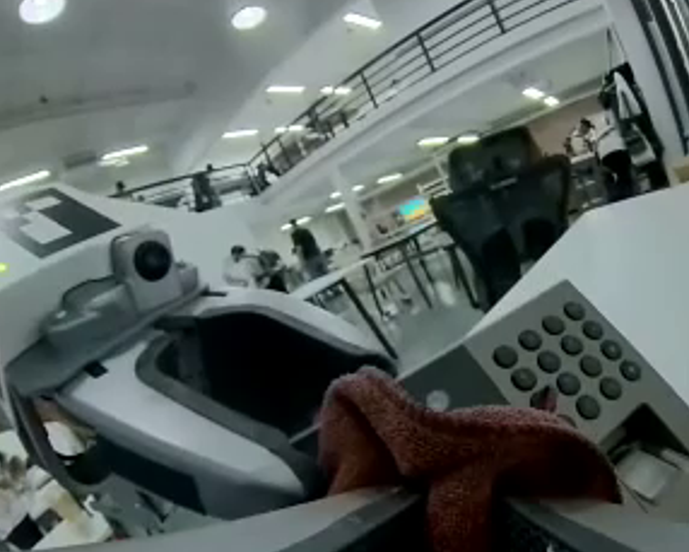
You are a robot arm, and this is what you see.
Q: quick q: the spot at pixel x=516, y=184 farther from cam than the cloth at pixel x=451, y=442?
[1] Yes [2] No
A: [1] Yes
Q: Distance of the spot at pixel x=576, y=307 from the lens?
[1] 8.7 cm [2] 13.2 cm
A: [2] 13.2 cm
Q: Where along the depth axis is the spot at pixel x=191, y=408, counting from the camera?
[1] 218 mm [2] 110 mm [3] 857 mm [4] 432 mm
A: [2] 110 mm
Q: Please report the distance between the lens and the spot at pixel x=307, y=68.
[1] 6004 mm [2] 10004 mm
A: [1] 6004 mm
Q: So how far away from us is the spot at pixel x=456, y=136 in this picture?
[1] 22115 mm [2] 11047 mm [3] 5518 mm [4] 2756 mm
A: [3] 5518 mm
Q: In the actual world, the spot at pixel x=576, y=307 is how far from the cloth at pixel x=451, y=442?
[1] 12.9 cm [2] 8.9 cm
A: [2] 8.9 cm
